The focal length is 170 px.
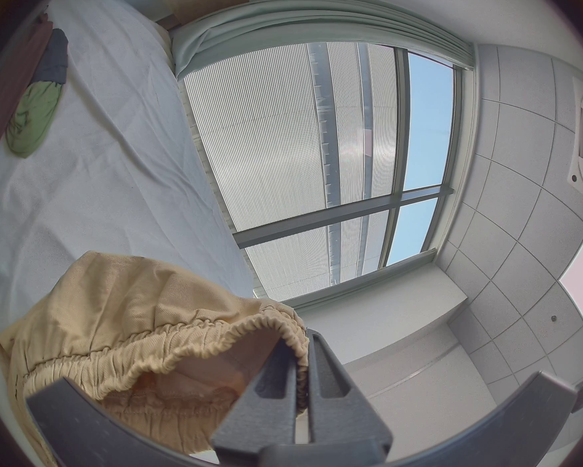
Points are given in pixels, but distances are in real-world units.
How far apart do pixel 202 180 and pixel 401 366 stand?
2937 mm

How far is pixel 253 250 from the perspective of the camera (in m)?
1.517

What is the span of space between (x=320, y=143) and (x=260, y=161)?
47.0 centimetres

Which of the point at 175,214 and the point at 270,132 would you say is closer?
the point at 175,214

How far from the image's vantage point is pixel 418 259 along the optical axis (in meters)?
2.096

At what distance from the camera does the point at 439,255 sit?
208.5 centimetres

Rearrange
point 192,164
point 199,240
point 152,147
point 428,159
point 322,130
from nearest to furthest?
1. point 152,147
2. point 199,240
3. point 192,164
4. point 322,130
5. point 428,159

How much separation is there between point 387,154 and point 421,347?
2.536 m

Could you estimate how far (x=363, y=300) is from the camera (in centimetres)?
194.3

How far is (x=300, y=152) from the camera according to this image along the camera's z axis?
121.6cm

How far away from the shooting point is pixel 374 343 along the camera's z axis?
1.547 metres

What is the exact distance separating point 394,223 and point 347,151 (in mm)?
1039

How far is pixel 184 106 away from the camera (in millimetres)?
814

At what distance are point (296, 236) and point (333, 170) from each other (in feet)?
2.154

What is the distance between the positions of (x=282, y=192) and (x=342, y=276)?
1298 mm

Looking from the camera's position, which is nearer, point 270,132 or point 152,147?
point 152,147

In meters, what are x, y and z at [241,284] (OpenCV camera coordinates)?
(-0.360, 0.360, 1.175)

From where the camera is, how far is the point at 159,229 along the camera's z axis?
0.460m

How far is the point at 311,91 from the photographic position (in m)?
0.965

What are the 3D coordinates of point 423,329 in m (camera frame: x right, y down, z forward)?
(1.622, 1.170, 1.586)

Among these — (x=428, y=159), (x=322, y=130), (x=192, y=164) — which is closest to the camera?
(x=192, y=164)

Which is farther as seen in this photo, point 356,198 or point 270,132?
point 356,198

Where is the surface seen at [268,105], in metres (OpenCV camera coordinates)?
(-0.153, -0.831, 0.972)
